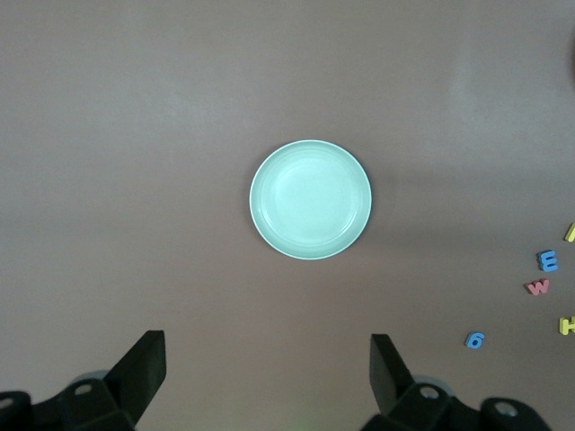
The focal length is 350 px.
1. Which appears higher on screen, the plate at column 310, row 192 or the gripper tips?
The plate at column 310, row 192 is higher in the shot.
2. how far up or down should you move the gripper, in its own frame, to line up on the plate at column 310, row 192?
The gripper should go 7 cm up.
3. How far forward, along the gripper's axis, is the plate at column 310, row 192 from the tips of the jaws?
Roughly 43 cm.
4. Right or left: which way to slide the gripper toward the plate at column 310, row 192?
Right, as far as I can tell.
